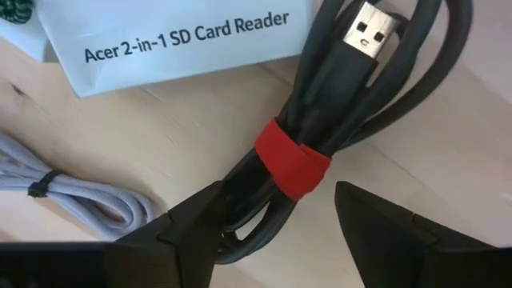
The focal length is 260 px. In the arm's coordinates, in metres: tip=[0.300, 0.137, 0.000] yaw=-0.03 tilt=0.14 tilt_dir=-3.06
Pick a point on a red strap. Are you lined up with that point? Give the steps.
Red strap: at (292, 160)
Going straight down, the gripper lands at: (281, 189)
Offset right in the picture ≈ 0.003 m
Offset up in the picture ≈ 0.021 m
Picture right, in the arm's axes = (cos(yaw), sin(yaw)) = (cos(-0.03), sin(-0.03)) = (1.000, -0.030)
Picture up, in the arm's axes = (-sin(yaw), cos(yaw)) = (0.030, 1.000)
Move = offset right × picture right + offset up × picture up = 0.003 × (1.000, -0.030) + 0.021 × (0.030, 1.000) = (0.004, 0.021) m
Target = tip + move = (0.300, 0.137) + (0.004, 0.021) = (0.304, 0.158) m
Distance to move = √(0.004² + 0.021²) = 0.021 m
Lined up (within 0.02 m)? 0.021 ≥ 0.02, so no
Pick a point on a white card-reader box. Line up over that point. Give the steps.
White card-reader box: at (173, 36)
Going straight down, the gripper lands at: (281, 189)
Offset right in the picture ≈ -0.036 m
Offset up in the picture ≈ 0.059 m
Picture right, in the arm's axes = (cos(yaw), sin(yaw)) = (cos(-0.03), sin(-0.03)) = (1.000, -0.030)
Picture up, in the arm's axes = (-sin(yaw), cos(yaw)) = (0.030, 1.000)
Move = offset right × picture right + offset up × picture up = -0.036 × (1.000, -0.030) + 0.059 × (0.030, 1.000) = (-0.034, 0.060) m
Target = tip + move = (0.300, 0.137) + (-0.034, 0.060) = (0.266, 0.197) m
Distance to move = √((-0.034)² + 0.060²) = 0.069 m
Already lined up (within 0.02 m)? 0.069 ≥ 0.02, so no
